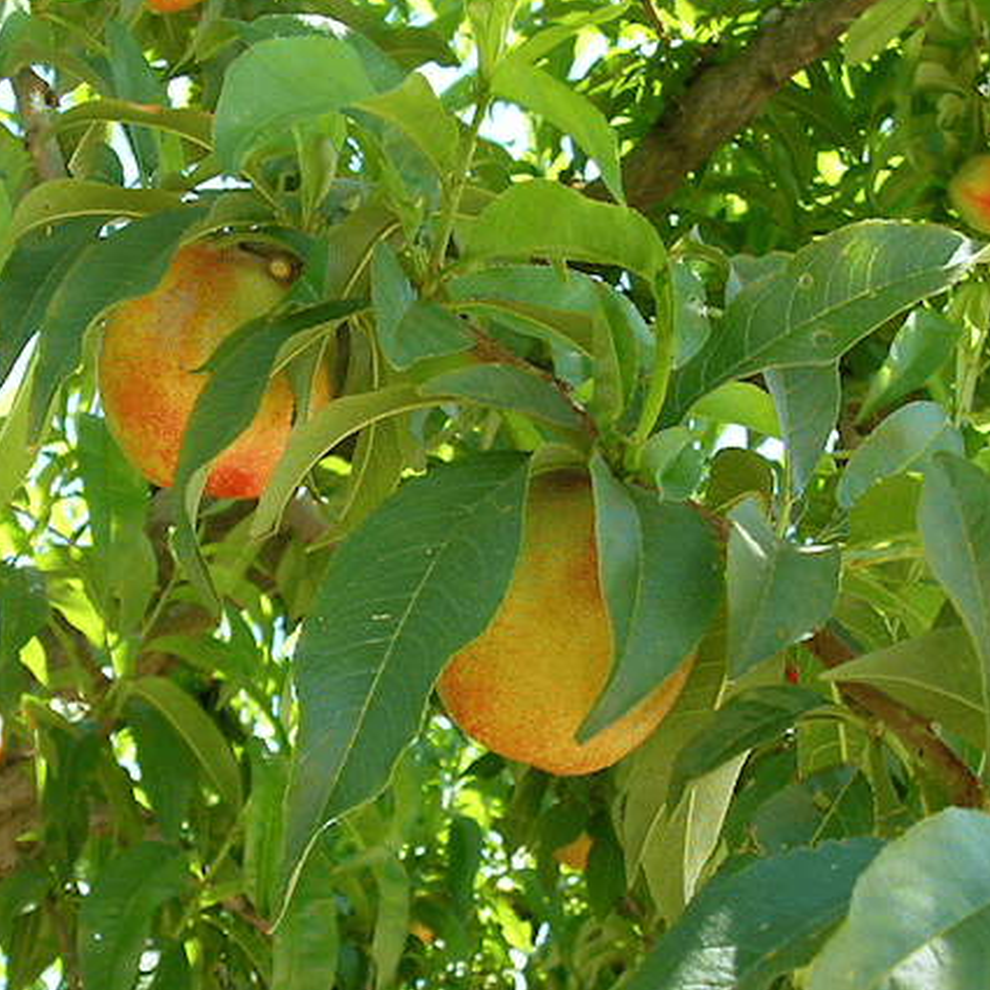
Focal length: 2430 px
How much farther from the camera is the small branch at <767, 68> than the green leaf at <397, 632> (cm)? No need to be exact. Answer in a sentence.

The depth gap between the green leaf at <397, 632> and the farther small branch at <767, 68> is 61 cm.

How much farther from the camera is pixel <704, 117> than pixel <821, 313> (cm)? No need to be exact. Answer in a sentence.

The depth gap between pixel <821, 313> and the farther pixel <704, 117> is 57 cm.

Distance of pixel <839, 795> from the lens (cm)? No need to be exact. Tell me briefly.

The camera is separated from pixel <839, 795> by 54 cm.

